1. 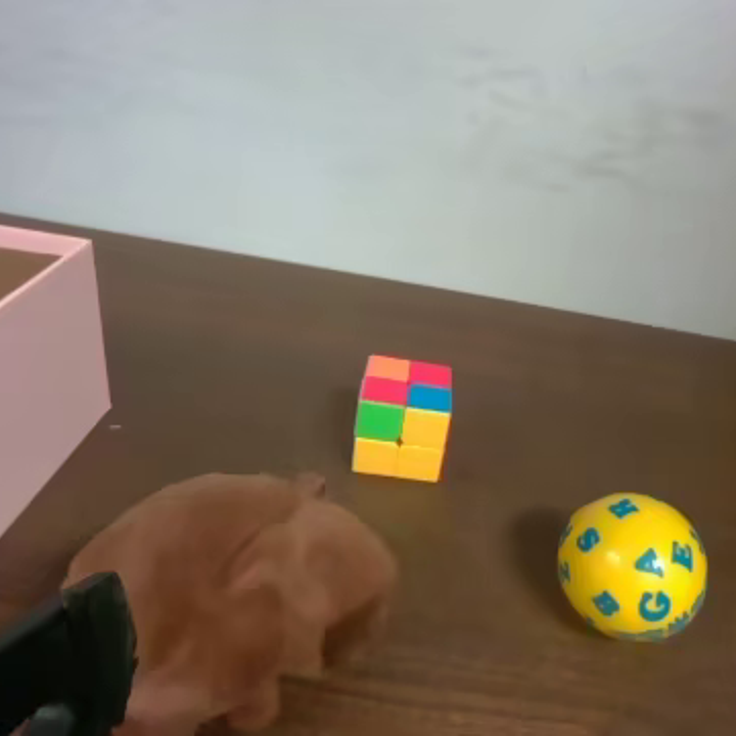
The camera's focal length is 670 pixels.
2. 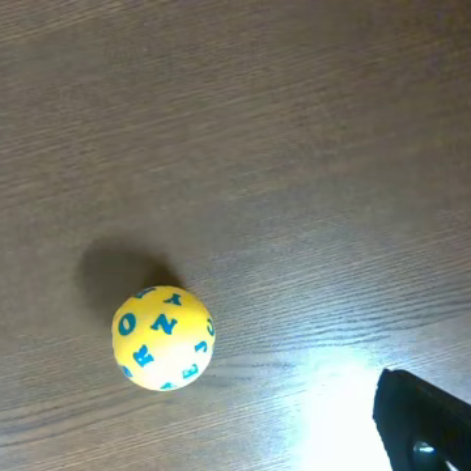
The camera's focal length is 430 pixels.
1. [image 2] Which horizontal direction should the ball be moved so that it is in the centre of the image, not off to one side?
right
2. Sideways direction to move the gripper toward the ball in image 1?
right
